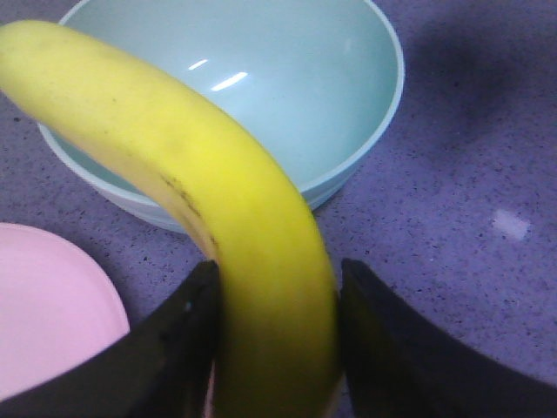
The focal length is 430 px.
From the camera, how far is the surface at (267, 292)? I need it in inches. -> 4.0 in
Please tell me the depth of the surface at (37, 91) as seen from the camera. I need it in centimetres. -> 12.5 cm
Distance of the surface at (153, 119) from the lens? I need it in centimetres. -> 11.4 cm
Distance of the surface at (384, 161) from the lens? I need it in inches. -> 12.4 in
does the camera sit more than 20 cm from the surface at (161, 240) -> yep
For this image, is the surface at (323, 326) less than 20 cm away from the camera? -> yep
